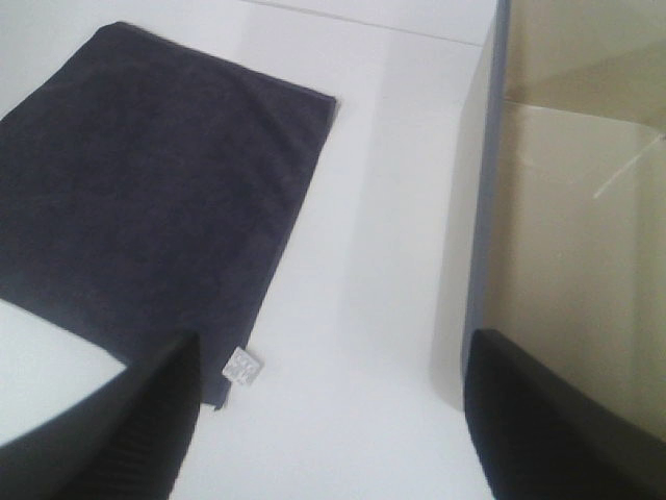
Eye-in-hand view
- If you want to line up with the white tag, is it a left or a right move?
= left
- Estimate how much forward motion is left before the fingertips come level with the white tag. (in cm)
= 30.0
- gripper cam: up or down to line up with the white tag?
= down
